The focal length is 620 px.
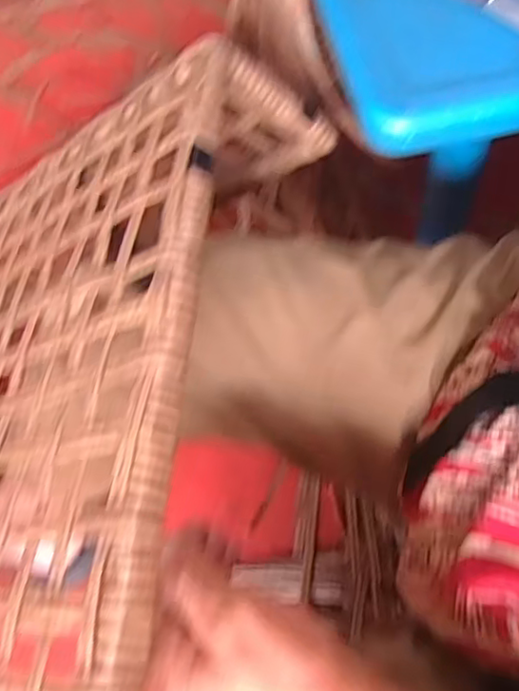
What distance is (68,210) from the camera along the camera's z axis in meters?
0.474

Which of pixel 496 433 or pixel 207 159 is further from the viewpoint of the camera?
pixel 207 159

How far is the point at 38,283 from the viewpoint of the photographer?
1.522 feet

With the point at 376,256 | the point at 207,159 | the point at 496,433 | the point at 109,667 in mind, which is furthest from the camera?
the point at 376,256

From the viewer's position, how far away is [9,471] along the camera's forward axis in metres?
0.407

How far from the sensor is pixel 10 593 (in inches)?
14.19

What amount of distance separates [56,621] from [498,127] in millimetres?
382

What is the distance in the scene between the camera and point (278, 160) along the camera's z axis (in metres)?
0.517

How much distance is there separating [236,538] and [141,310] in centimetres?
52.4

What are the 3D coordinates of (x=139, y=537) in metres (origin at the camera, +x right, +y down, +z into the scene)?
(-0.047, 0.078, 0.308)

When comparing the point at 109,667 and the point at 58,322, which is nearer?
the point at 109,667

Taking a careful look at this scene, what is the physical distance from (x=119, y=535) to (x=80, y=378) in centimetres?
10.4

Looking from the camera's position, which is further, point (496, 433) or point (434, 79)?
point (434, 79)

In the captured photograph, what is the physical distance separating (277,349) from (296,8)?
299mm

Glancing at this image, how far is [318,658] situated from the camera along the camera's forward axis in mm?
298

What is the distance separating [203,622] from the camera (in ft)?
1.015

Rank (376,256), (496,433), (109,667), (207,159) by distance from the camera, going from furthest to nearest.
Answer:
(376,256) → (207,159) → (496,433) → (109,667)

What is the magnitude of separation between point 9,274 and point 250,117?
22.0 cm

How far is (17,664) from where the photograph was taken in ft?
1.100

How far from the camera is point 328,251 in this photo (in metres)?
0.430

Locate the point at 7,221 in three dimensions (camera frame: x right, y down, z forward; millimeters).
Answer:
(-206, -114, 569)

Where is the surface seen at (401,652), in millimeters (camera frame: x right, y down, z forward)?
(86, 168, 381)

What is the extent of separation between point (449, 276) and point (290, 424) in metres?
0.151
